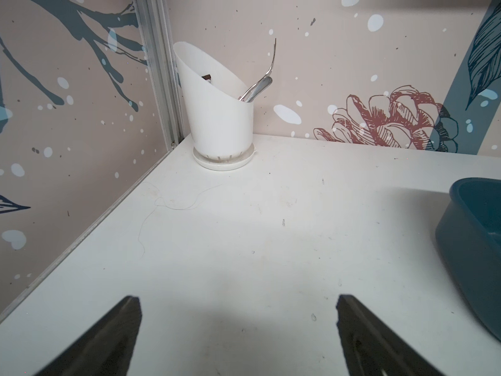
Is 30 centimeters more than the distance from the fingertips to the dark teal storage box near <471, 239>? Yes.
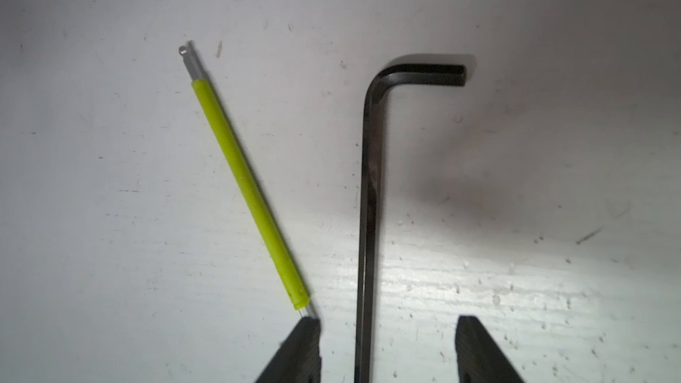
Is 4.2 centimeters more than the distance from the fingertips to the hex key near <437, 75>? No.
